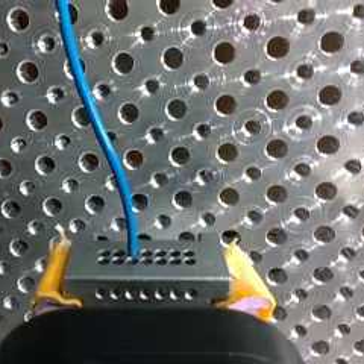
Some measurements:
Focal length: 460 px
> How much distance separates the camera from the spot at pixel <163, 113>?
191 millimetres, roughly.
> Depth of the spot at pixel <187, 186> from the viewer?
201 millimetres from the camera.
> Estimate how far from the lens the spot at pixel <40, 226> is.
The camera is 212 millimetres from the spot at pixel <40, 226>.
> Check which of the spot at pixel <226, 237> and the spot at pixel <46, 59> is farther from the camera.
The spot at pixel <226, 237>, it's more distant.
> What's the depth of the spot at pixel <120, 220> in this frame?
Depth: 211 millimetres.
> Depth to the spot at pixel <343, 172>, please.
The depth is 198 millimetres.
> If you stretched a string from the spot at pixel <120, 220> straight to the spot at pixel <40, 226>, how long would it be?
Around 39 millimetres.
